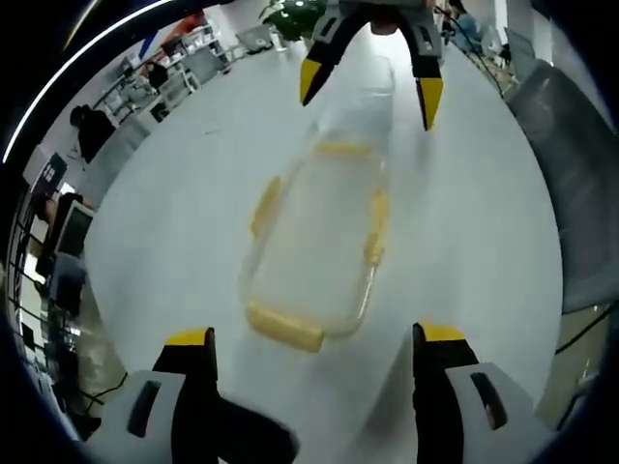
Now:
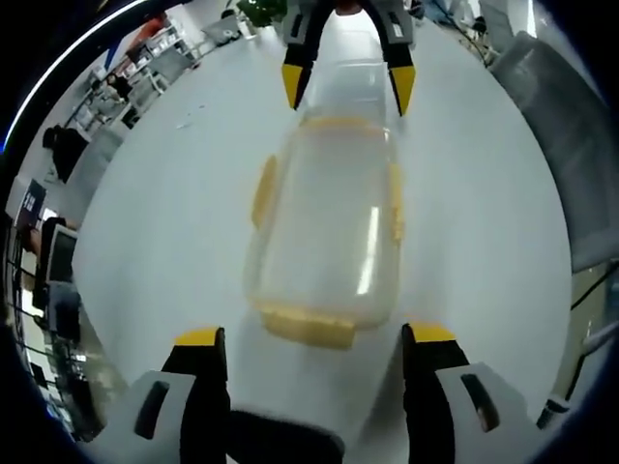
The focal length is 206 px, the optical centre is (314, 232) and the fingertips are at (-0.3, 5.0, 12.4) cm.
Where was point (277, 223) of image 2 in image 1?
[273, 236]
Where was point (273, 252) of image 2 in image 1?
[266, 261]
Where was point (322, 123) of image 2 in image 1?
[330, 148]
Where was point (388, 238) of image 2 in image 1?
[367, 260]
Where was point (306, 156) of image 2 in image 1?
[309, 177]
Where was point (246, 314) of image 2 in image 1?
[237, 313]
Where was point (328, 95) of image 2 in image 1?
[340, 120]
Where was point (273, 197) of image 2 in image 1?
[273, 212]
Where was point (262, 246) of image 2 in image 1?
[258, 254]
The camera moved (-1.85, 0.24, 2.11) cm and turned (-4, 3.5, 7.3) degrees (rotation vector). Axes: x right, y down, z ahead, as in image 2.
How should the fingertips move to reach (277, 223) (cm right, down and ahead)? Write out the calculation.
Match in image 1: (273, 236)
Lens distortion: small
Without the rotation = (273, 236) rotated by (4, -3.5, -7.3) degrees = (260, 228)
Shift in x = 260 − 277 = -17 px
Pixels from centre = 260 − 314 = -54 px
Depth = (focal length × move right − pixels from centre × move ahead) / shift = (206 × (-1.85) − (-54) × 2.11) / (-17) = (-381.1 − (-113.94)) / (-17) = -267.16 / (-17) = 15.7 cm
Right of the camera = (x − centre x) × depth / focal length = (277 − 314) × 15.7 / 206 = -2.8 cm
Down from the camera = (y − centre y) × depth / focal length = (223 − 232) × 15.7 / 206 = -0.7 cm
Offset = (right, down, depth) − fingertips = (-2.8, -0.7, 15.7) − (-0.3, 5.0, 12.4) = (-2.5, -5.7, 3.3) cm
Is that point where the fingertips would close? no
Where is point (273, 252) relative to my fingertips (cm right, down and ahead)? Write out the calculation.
Match in image 1: (266, 261)
Lens distortion: small
Without the rotation = (266, 261) rotated by (4, -3.5, -7.3) degrees = (256, 254)
Shift in x = 256 − 273 = -17 px
Pixels from centre = 256 − 314 = -58 px
Depth = (focal length × move right − pixels from centre × move ahead) / shift = (206 × (-1.85) − (-58) × 2.11) / (-17) = (-381.1 − (-122.38)) / (-17) = -258.72 / (-17) = 15.2 cm
Right of the camera = (x − centre x) × depth / focal length = (273 − 314) × 15.2 / 206 = -3.0 cm
Down from the camera = (y − centre y) × depth / focal length = (252 − 232) × 15.2 / 206 = 1.5 cm
Offset = (right, down, depth) − fingertips = (-3.0, 1.5, 15.2) − (-0.3, 5.0, 12.4) = (-2.7, -3.5, 2.8) cm
Is that point where the fingertips would close? no
